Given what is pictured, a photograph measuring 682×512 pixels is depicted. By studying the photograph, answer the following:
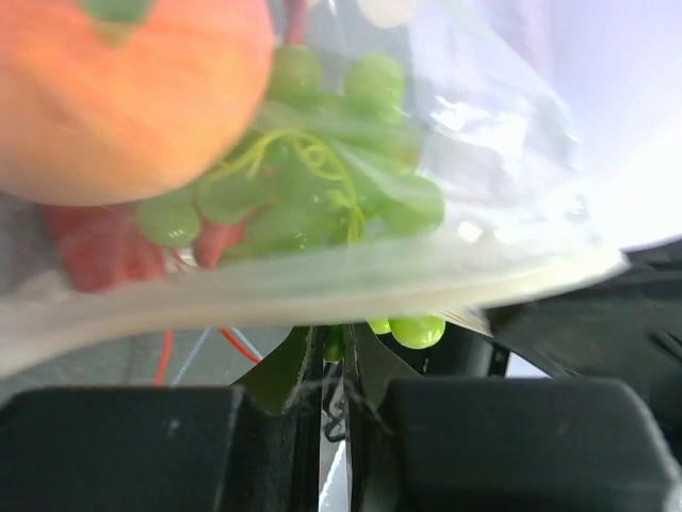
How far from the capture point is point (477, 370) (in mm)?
386

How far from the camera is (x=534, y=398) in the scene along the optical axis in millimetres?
33

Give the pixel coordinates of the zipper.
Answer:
(321, 283)

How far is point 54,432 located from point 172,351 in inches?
7.78

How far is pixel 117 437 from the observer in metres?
0.031

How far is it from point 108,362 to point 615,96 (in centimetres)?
50.2

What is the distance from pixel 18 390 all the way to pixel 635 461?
0.183 metres

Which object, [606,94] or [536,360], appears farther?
[606,94]

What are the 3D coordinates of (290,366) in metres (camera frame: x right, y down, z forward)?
(-0.011, 0.022, 0.086)

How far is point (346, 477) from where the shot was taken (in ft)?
1.647

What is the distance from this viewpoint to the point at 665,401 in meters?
0.109

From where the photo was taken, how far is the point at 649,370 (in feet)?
0.337

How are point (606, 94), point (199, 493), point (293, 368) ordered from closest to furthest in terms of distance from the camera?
point (199, 493), point (293, 368), point (606, 94)

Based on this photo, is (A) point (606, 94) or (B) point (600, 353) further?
(A) point (606, 94)

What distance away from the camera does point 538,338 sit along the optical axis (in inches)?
3.84

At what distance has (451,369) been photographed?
1.287ft

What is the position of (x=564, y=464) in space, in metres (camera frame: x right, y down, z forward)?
(0.016, 0.015, 0.030)
